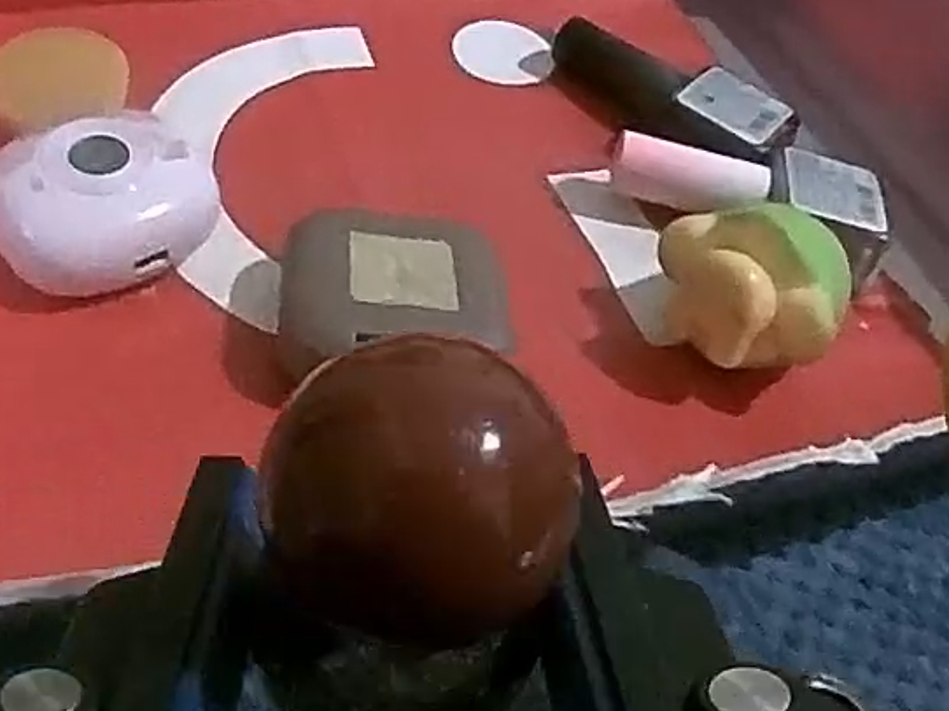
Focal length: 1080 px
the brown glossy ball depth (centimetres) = 8
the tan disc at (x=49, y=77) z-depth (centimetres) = 26
